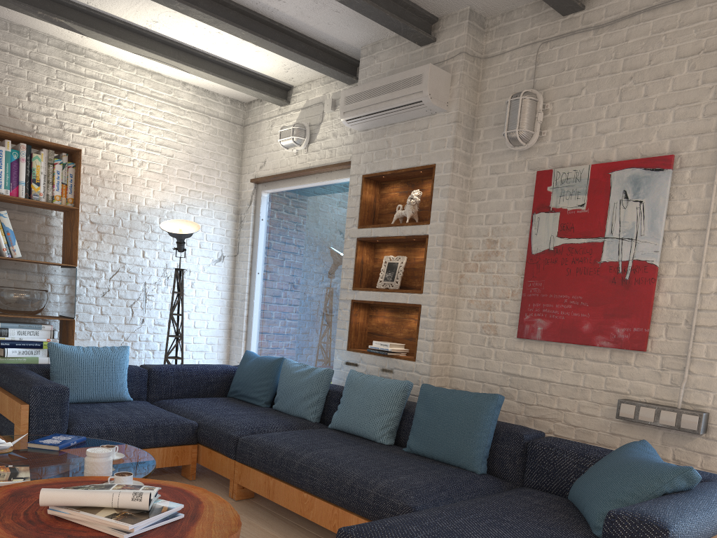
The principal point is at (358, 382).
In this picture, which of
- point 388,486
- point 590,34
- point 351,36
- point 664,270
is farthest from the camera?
point 351,36

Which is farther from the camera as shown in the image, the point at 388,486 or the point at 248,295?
the point at 248,295

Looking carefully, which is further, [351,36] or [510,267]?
[351,36]

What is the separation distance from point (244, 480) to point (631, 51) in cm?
308

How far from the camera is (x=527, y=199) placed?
3554 mm

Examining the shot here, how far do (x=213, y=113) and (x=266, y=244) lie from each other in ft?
4.15

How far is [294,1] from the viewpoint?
376cm

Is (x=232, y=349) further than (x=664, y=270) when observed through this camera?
Yes

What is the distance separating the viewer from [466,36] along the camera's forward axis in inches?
144

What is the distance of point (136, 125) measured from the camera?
5130mm

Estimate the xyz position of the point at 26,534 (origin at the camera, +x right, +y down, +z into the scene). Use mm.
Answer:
(-971, 442, 1783)

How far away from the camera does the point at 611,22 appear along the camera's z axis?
317 cm

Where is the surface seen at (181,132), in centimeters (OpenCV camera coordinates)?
(-156, -221, 540)

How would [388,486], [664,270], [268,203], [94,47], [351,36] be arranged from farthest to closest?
[268,203] > [94,47] > [351,36] > [664,270] > [388,486]

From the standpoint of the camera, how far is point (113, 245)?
16.9 feet

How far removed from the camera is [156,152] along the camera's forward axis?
527cm

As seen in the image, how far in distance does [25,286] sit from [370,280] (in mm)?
2692

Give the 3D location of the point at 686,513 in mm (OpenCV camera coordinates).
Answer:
(1052, 418, 1958)

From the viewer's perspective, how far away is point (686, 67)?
2.91 m

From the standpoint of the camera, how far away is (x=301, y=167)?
16.9 ft

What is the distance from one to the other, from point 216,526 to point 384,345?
240 centimetres

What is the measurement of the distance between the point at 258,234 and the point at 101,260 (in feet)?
4.62

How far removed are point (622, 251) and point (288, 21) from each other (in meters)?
2.66
